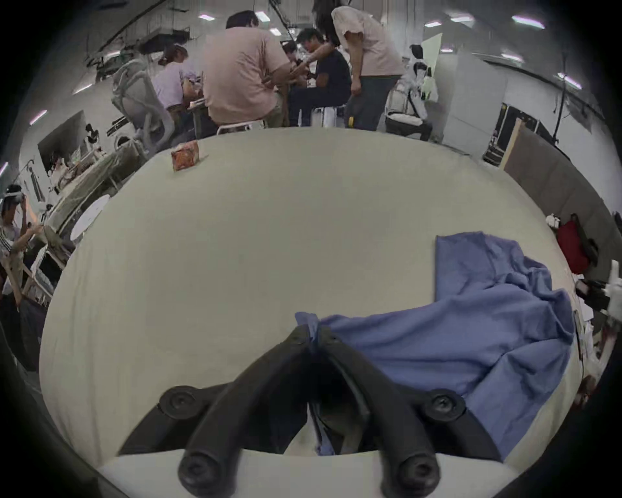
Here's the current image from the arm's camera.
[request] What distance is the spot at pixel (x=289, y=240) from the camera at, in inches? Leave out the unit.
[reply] 10.8
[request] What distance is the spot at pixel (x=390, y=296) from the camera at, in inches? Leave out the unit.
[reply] 8.5
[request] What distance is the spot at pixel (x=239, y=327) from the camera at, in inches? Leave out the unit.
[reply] 7.5
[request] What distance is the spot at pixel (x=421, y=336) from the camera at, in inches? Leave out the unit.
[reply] 6.3
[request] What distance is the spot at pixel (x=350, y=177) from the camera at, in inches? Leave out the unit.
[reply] 15.5
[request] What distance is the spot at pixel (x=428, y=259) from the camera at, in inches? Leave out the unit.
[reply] 10.0
